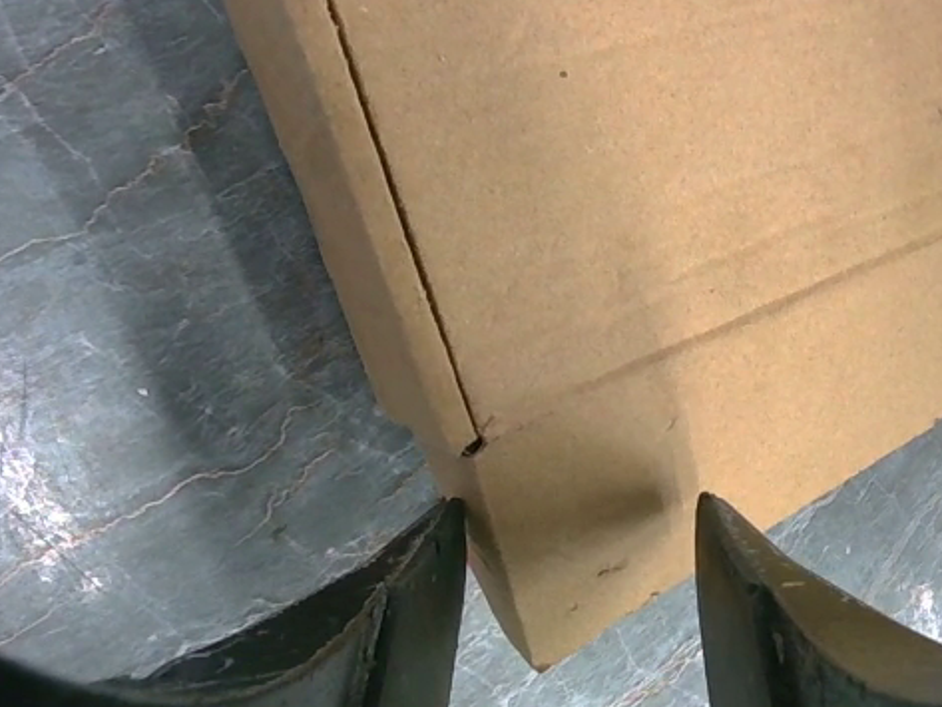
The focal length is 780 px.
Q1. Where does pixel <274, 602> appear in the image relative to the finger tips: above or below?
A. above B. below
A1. B.

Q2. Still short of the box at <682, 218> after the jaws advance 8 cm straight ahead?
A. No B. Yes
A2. A.

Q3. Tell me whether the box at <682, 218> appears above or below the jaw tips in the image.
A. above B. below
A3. A.

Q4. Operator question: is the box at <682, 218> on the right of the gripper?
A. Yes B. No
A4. A.

